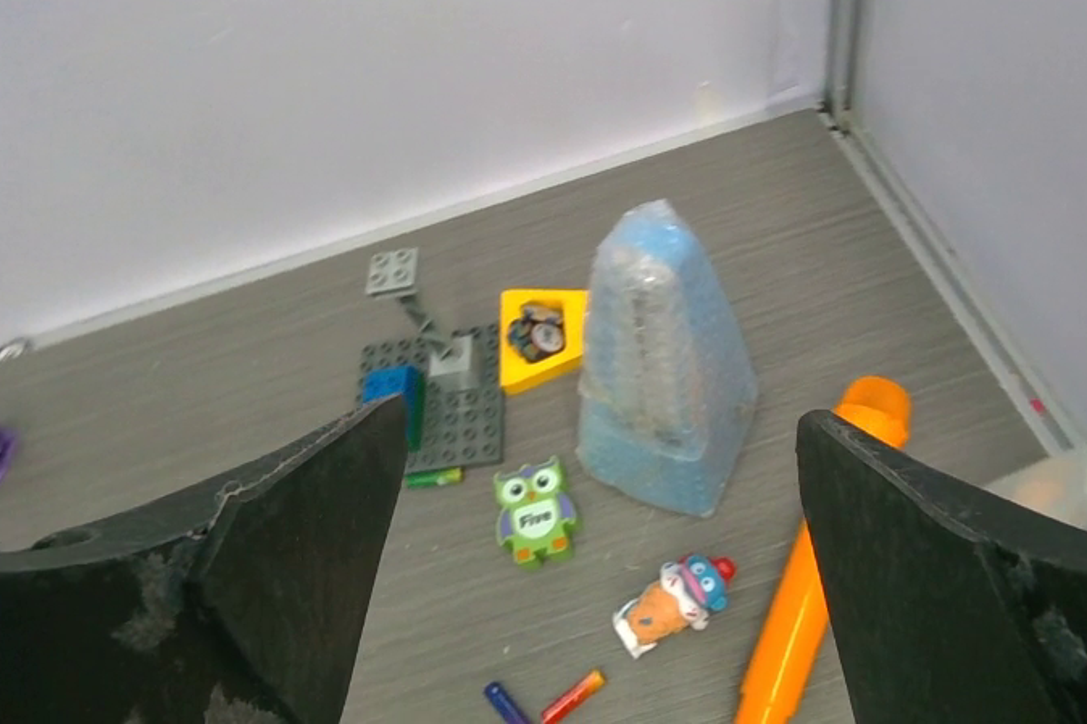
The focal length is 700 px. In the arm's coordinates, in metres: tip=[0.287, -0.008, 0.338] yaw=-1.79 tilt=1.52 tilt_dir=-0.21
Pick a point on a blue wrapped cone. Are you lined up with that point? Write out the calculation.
Blue wrapped cone: pixel (666, 370)
Going straight down, the gripper lands at: (724, 692)
Gap right in the image ≈ -0.006 m
Gap up in the image ≈ 0.131 m
Image right, in the arm's axes = (cos(yaw), sin(yaw)) = (cos(-1.79), sin(-1.79)) = (-0.217, -0.976)
Image up, in the arm's axes = (-sin(yaw), cos(yaw)) = (0.976, -0.217)
Move = gap right * image right + gap up * image up = -0.006 * (-0.217, -0.976) + 0.131 * (0.976, -0.217) = (0.129, -0.023) m
Target = tip + move = (0.287, -0.008) + (0.129, -0.023) = (0.416, -0.031) m
Distance to move = sqrt(0.129^2 + (-0.023)^2) = 0.131 m
Lined up (within 0.02 m)? 0.131 >= 0.02, so no
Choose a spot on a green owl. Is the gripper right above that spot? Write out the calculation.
Green owl: pixel (536, 510)
Going straight down, the gripper lands at: (724, 692)
Gap right in the image ≈ -0.116 m
Gap up in the image ≈ 0.115 m
Image right, in the arm's axes = (cos(yaw), sin(yaw)) = (cos(-1.79), sin(-1.79)) = (-0.217, -0.976)
Image up, in the arm's axes = (-sin(yaw), cos(yaw)) = (0.976, -0.217)
Move = gap right * image right + gap up * image up = -0.116 * (-0.217, -0.976) + 0.115 * (0.976, -0.217) = (0.137, 0.088) m
Target = tip + move = (0.287, -0.008) + (0.137, 0.088) = (0.424, 0.080) m
Distance to move = sqrt(0.137^2 + 0.088^2) = 0.163 m
Lined up (within 0.02 m)? 0.163 >= 0.02, so no
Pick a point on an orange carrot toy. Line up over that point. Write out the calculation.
Orange carrot toy: pixel (803, 595)
Going straight down, the gripper lands at: (724, 692)
Gap right in the image ≈ 0.052 m
Gap up in the image ≈ 0.044 m
Image right, in the arm's axes = (cos(yaw), sin(yaw)) = (cos(-1.79), sin(-1.79)) = (-0.217, -0.976)
Image up, in the arm's axes = (-sin(yaw), cos(yaw)) = (0.976, -0.217)
Move = gap right * image right + gap up * image up = 0.052 * (-0.217, -0.976) + 0.044 * (0.976, -0.217) = (0.032, -0.060) m
Target = tip + move = (0.287, -0.008) + (0.032, -0.060) = (0.319, -0.068) m
Distance to move = sqrt(0.032^2 + (-0.060)^2) = 0.068 m
Lined up already (within 0.02 m)? 0.068 >= 0.02, so no
